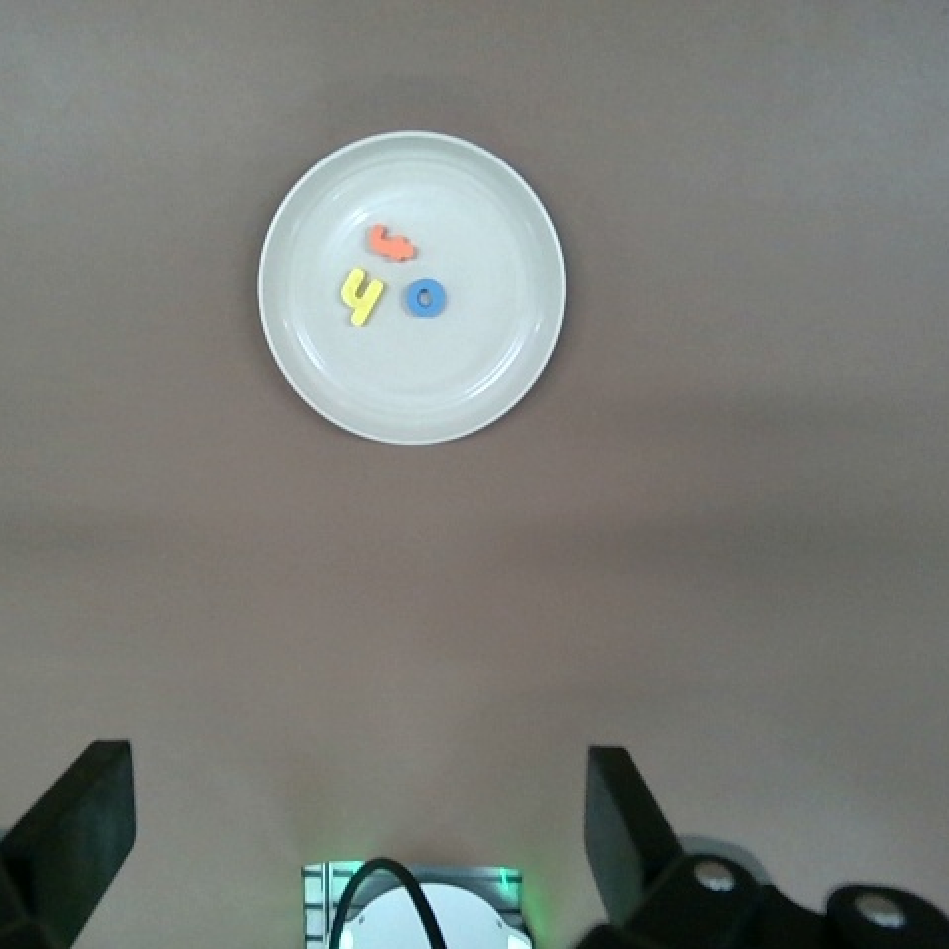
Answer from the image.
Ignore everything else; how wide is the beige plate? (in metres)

0.198 m

